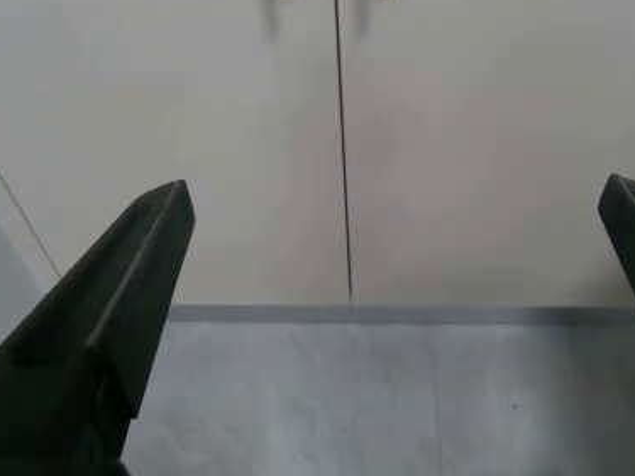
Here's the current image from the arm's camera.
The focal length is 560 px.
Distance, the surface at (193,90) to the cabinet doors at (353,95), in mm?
approx. 155 millimetres
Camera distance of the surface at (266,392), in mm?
approx. 795 millimetres
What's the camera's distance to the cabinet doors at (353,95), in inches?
approx. 20.9 inches
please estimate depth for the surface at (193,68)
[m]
approx. 0.520 metres
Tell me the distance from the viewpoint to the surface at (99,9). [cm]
approx. 48.7 centimetres
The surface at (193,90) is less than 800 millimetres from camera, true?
yes
